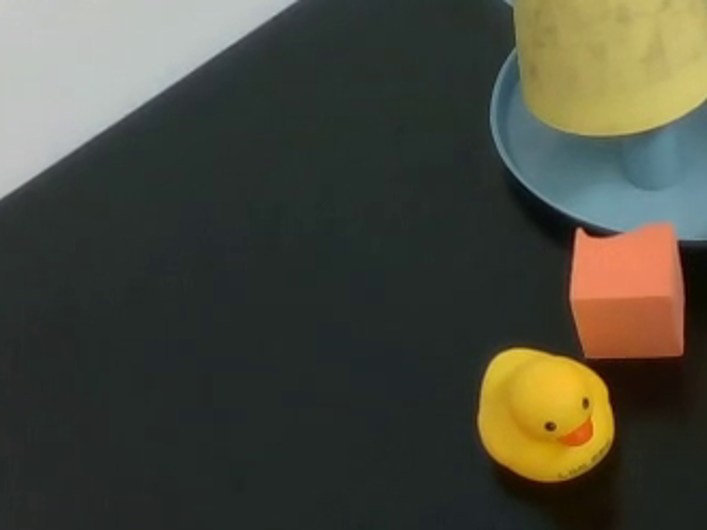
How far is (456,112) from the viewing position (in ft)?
2.134

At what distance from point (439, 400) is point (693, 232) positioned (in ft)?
0.431

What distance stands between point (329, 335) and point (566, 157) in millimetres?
141

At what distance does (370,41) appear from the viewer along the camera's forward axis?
2.340 ft

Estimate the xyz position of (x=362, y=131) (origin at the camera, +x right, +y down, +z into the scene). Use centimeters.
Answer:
(0.4, -6.7, 65.7)

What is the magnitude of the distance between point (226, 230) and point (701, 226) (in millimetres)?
220

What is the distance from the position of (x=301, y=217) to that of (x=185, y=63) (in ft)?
0.556

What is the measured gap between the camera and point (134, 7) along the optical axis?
0.703m

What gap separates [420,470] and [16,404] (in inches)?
7.39

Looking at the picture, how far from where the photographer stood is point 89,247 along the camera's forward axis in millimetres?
641

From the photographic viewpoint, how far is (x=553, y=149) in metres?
0.607

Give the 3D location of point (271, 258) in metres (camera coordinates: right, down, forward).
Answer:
(-0.038, -0.003, 0.603)

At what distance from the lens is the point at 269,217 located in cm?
62.5

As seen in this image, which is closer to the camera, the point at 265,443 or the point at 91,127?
the point at 265,443

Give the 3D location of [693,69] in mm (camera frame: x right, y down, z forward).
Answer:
(129, -75, 495)

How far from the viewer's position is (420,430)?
0.511m

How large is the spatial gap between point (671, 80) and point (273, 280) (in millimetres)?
201

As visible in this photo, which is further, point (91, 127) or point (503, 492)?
point (91, 127)

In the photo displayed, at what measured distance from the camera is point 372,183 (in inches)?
24.63

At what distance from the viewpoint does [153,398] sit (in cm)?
55.7
